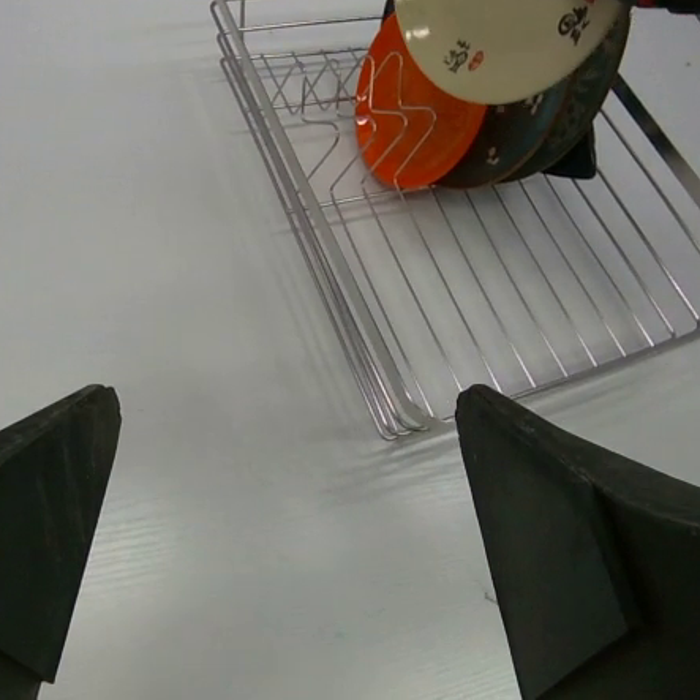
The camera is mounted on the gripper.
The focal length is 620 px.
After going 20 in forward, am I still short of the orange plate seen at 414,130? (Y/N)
N
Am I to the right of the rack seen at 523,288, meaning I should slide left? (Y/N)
N
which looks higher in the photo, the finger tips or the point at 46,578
In the photo, the finger tips appear higher than the point at 46,578.
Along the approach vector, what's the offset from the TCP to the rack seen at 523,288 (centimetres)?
Only counting the approach direction, the rack seen at 523,288 is forward of the fingertip plane by 27.3 cm.
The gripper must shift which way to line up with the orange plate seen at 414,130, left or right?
The side of the gripper that the orange plate seen at 414,130 is on is the right.
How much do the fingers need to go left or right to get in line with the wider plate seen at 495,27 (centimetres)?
Measured left/right from the fingertips, the wider plate seen at 495,27 sits 11.2 cm right.
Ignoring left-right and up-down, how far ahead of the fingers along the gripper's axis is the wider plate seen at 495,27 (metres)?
The along-axis distance from the fingertips to the wider plate seen at 495,27 works out to 0.275 m.
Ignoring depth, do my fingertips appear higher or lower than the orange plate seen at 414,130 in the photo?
In the photo, the fingertips appear lower than the orange plate seen at 414,130.
